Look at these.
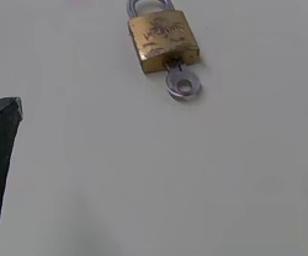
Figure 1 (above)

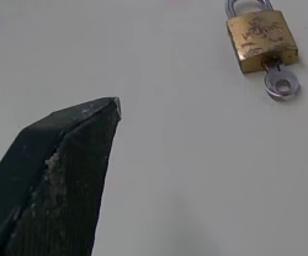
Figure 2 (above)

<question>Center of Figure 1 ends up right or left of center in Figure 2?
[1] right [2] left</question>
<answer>1</answer>
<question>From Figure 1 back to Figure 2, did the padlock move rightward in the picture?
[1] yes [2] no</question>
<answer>1</answer>
